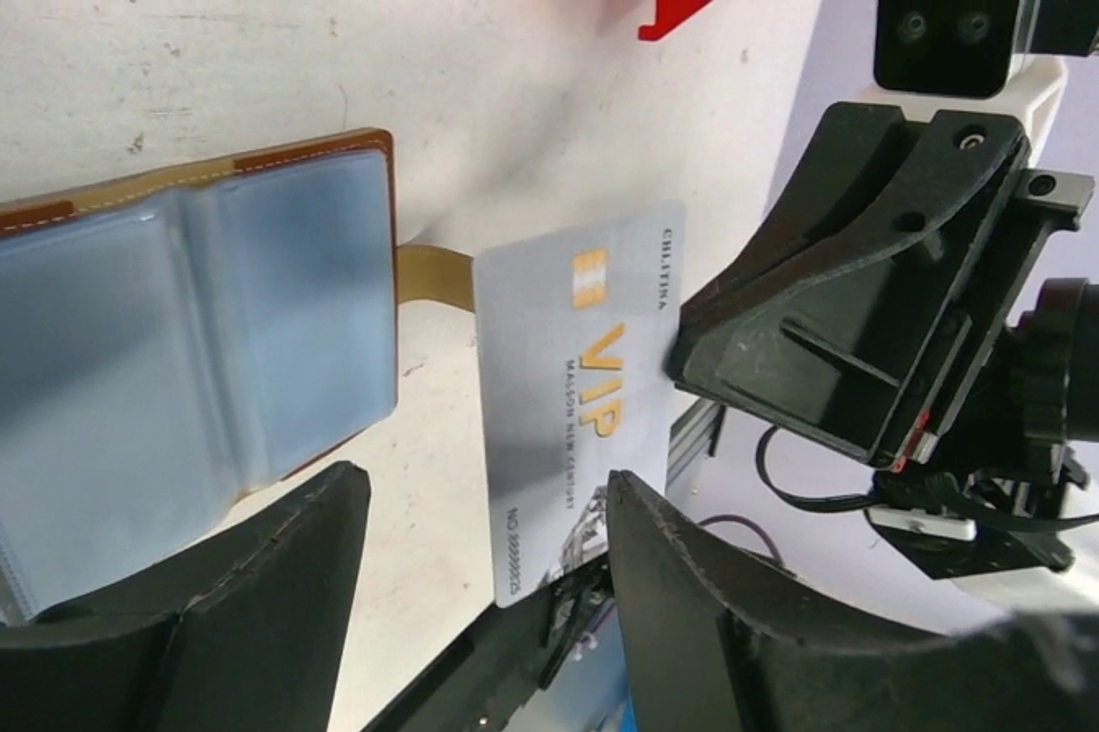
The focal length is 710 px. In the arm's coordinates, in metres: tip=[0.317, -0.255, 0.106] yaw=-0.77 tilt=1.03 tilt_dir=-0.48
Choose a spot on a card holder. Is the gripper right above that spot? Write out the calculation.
Card holder: at (110, 366)
Spot straight below the gripper: (483, 481)
Error right in the image ≈ -0.026 m
Error up in the image ≈ 0.012 m
Image right, in the arm's axes = (cos(yaw), sin(yaw)) = (cos(-0.77), sin(-0.77)) = (0.718, -0.696)
Image up, in the arm's axes = (-sin(yaw), cos(yaw)) = (0.696, 0.718)
Move = error right × image right + error up × image up = -0.026 × (0.718, -0.696) + 0.012 × (0.696, 0.718) = (-0.010, 0.027) m
Goal = tip + move = (0.317, -0.255) + (-0.010, 0.027) = (0.307, -0.228) m
Length of the move = √((-0.010)² + 0.027²) = 0.029 m
Lined up (within 0.02 m)? 0.029 ≥ 0.02, so no
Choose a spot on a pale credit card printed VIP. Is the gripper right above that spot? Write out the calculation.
Pale credit card printed VIP: at (575, 290)
Spot straight below the gripper: (483, 481)
Error right in the image ≈ 0.022 m
Error up in the image ≈ 0.038 m
Image right, in the arm's axes = (cos(yaw), sin(yaw)) = (cos(-0.77), sin(-0.77)) = (0.718, -0.696)
Image up, in the arm's axes = (-sin(yaw), cos(yaw)) = (0.696, 0.718)
Move = error right × image right + error up × image up = 0.022 × (0.718, -0.696) + 0.038 × (0.696, 0.718) = (0.042, 0.012) m
Goal = tip + move = (0.317, -0.255) + (0.042, 0.012) = (0.359, -0.243) m
Length of the move = √(0.042² + 0.012²) = 0.044 m
Lined up (within 0.02 m)? 0.044 ≥ 0.02, so no
